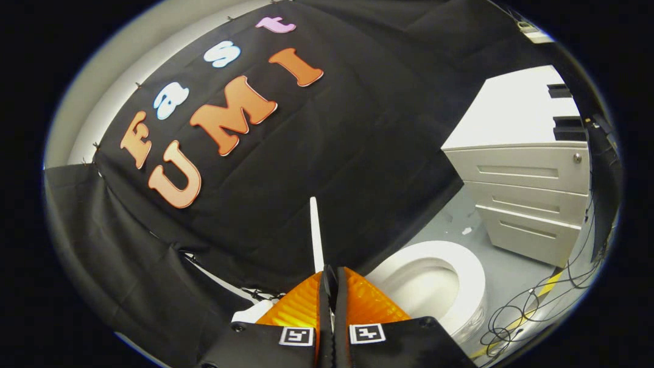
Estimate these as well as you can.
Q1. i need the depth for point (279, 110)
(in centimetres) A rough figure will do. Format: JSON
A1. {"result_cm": 98}

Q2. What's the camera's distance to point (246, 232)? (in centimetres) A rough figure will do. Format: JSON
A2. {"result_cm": 108}

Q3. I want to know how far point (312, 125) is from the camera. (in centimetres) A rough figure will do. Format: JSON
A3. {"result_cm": 103}

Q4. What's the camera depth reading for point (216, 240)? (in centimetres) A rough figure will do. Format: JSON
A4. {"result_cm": 105}

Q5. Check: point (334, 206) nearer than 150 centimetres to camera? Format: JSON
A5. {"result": true}

